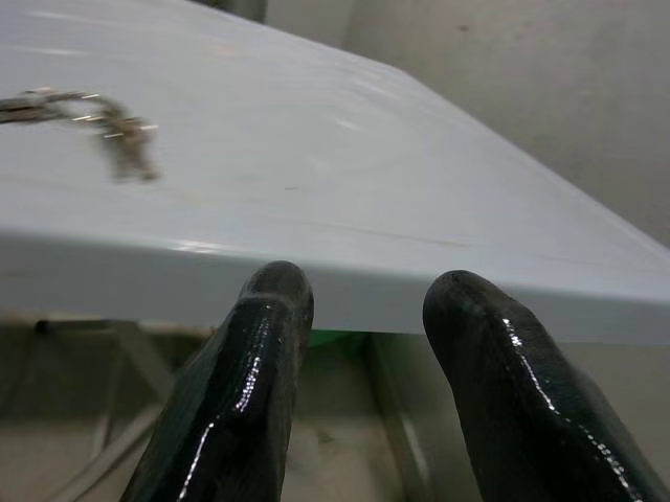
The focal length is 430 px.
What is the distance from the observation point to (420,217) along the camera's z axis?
257 mm

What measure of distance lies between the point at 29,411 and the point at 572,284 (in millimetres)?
983

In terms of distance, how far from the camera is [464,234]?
254 mm

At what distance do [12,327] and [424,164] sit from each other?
1018 millimetres

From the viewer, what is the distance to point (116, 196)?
0.619 feet

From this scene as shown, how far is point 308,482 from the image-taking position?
2.744ft

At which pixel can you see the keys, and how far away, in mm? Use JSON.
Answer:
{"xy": [99, 119], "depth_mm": 241}

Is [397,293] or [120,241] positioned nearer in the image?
[120,241]

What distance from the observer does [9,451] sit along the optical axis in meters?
0.783

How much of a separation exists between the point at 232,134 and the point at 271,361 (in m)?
0.249

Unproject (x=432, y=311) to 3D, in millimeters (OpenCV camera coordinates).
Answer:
(21, 13, 100)

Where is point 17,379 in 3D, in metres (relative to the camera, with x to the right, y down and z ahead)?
(-0.655, 0.253, 0.858)

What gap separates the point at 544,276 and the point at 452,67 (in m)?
0.842

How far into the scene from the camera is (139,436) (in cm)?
83.9

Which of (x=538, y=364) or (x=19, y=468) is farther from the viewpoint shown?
(x=19, y=468)

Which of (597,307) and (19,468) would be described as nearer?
(597,307)

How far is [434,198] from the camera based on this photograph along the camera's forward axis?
11.46 inches

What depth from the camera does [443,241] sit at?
238 mm
